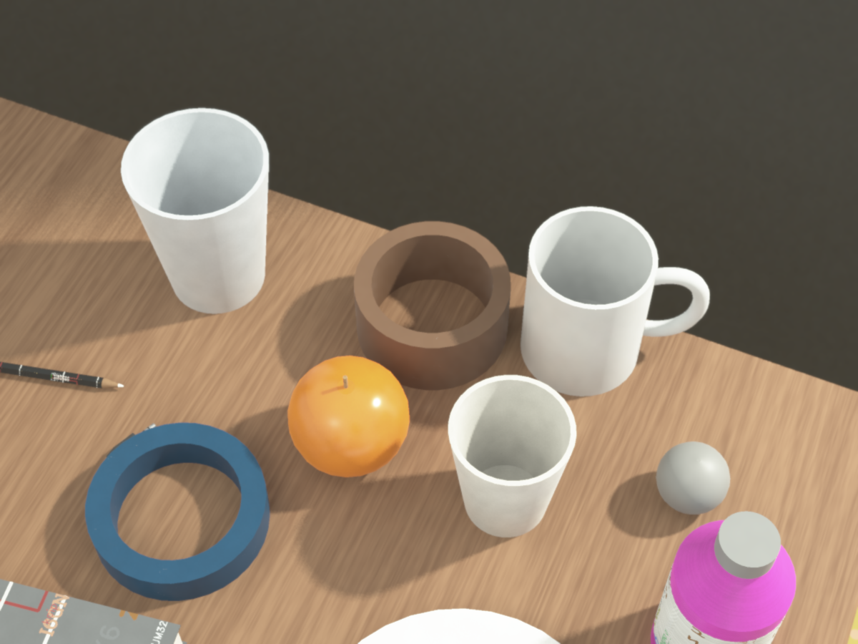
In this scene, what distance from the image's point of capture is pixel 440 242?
90.6cm

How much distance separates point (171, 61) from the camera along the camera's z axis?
133.9cm

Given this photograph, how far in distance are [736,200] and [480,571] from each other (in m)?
0.483

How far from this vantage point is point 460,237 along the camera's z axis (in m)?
0.899

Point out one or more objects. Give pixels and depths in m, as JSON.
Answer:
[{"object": "cup", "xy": [510, 449], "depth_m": 0.843}]

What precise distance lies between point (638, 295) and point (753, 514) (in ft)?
0.555

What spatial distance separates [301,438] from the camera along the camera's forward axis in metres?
0.819

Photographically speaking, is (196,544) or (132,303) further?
(132,303)

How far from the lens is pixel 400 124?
4.171 ft

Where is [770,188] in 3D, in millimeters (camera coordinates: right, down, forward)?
(277, -108, 1142)

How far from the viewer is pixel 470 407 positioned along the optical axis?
79.8cm

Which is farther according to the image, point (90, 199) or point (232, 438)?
point (90, 199)

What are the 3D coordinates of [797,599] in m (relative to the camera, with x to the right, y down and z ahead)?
(0.212, 0.159, 0.810)

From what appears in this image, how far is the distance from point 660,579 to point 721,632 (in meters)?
0.113

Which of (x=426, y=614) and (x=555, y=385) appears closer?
(x=426, y=614)

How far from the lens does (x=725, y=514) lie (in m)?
0.840

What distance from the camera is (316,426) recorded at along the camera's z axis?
80.9cm

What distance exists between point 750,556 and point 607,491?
17.7 centimetres
